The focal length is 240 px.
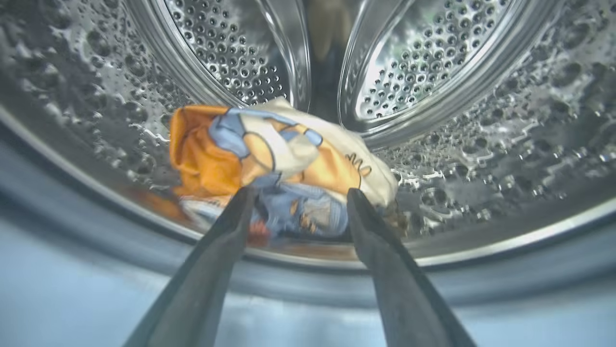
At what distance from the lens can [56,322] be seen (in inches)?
3.72

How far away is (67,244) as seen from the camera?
11.2cm

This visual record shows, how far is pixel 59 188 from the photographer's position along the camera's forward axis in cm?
12.1

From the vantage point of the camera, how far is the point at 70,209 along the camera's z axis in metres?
0.12

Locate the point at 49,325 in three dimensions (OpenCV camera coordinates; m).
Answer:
(-0.109, 0.067, 0.093)

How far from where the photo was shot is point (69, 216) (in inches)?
4.68

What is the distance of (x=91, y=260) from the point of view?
4.56 inches

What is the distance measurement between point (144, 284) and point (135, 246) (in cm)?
2.4

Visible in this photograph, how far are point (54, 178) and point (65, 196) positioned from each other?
0.040ft

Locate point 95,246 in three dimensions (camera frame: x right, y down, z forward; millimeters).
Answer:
(-111, 41, 121)

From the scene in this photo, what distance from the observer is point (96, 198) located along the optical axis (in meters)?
0.13

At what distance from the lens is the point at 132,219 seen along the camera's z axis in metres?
0.14

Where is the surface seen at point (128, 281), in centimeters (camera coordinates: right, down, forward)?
(-9.2, 5.9, 12.0)

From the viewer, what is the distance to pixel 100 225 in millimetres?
128
